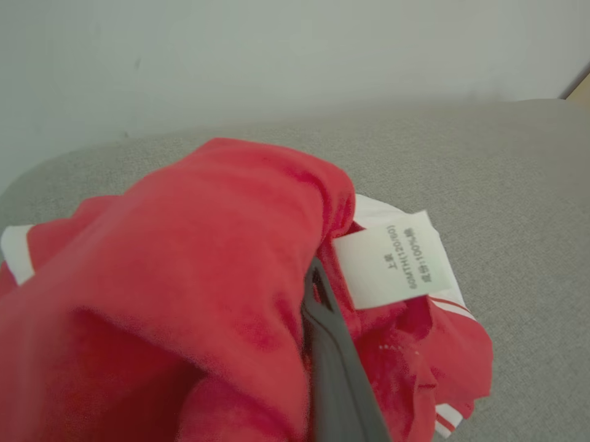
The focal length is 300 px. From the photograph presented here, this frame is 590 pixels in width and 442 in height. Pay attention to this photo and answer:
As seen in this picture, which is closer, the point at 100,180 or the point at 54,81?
the point at 100,180

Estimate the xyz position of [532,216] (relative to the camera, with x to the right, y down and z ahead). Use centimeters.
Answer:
(23.3, -0.5, 28.5)

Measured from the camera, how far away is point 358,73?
0.48 m

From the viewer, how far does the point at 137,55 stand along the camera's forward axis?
339 millimetres

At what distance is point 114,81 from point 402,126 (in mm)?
333

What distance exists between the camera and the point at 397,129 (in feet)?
1.15

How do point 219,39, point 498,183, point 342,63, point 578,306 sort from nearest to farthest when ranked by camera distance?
point 578,306
point 498,183
point 219,39
point 342,63

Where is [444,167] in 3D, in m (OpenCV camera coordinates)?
(0.154, -0.055, 0.309)

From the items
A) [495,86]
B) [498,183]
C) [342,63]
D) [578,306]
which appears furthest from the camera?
[495,86]

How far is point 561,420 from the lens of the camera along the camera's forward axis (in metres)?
0.16

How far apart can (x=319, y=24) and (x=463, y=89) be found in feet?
1.20

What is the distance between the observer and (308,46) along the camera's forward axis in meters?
0.41

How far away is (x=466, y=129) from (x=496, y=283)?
0.804 feet

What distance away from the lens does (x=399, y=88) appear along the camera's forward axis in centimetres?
53.7

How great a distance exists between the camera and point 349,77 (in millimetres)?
478

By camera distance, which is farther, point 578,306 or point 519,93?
point 519,93

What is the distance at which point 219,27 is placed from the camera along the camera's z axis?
1.155 feet

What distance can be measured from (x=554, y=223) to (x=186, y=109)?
44.7 centimetres

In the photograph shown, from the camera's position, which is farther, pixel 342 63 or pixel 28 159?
pixel 342 63

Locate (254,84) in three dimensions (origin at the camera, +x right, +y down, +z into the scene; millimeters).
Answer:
(-56, -187, 423)

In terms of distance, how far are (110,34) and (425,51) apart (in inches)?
17.71

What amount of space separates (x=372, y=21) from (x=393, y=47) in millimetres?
64

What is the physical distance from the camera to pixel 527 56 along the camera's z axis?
610 millimetres
